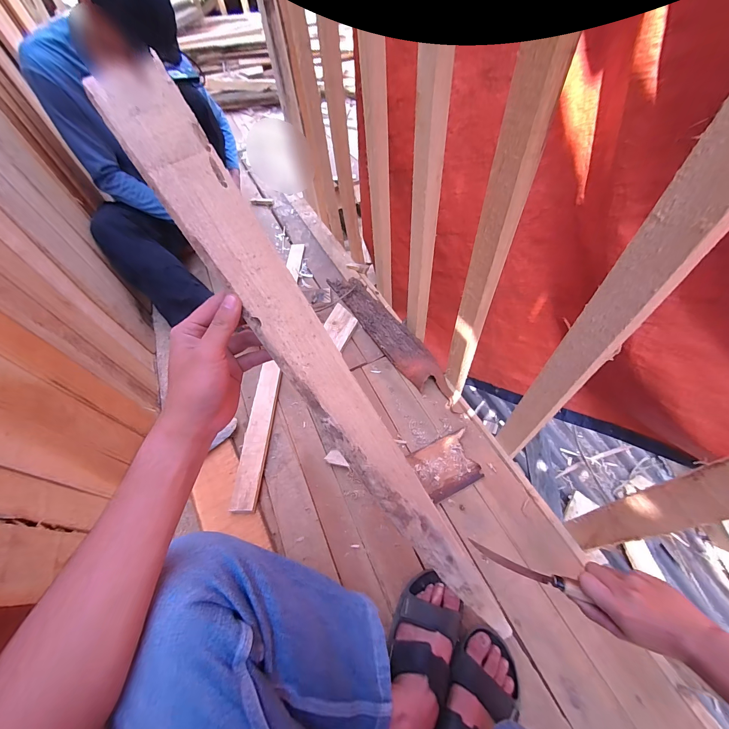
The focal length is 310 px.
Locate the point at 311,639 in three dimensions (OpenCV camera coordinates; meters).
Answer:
(-0.059, 0.305, 0.344)

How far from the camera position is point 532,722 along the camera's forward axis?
47.3 cm

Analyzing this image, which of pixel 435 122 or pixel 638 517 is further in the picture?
pixel 435 122

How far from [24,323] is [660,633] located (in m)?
0.998

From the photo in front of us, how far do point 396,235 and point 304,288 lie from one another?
36.8cm

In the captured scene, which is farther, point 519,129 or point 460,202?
point 460,202

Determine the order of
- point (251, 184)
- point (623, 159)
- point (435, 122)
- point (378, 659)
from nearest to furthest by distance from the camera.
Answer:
point (378, 659) → point (435, 122) → point (623, 159) → point (251, 184)

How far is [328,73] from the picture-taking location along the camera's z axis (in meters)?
0.747

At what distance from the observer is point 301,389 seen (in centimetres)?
31.8

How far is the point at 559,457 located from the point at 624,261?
3.685 ft

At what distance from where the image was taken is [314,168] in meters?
1.131

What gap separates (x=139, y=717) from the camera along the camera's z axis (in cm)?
23.8

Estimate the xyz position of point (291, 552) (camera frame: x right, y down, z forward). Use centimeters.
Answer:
(-14.6, 37.6, 62.0)

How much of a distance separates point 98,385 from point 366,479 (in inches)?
24.20

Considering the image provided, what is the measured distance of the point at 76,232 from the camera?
0.811m

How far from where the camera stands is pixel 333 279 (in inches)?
42.46

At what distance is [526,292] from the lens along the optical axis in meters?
1.017

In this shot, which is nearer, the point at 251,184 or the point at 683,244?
the point at 683,244

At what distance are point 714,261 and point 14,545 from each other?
1.099 meters

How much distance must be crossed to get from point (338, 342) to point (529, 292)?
647mm

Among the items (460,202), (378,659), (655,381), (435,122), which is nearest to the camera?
(378,659)

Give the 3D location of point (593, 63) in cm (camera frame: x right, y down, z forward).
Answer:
(46.3, -60.8, 62.5)

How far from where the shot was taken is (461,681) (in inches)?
18.64
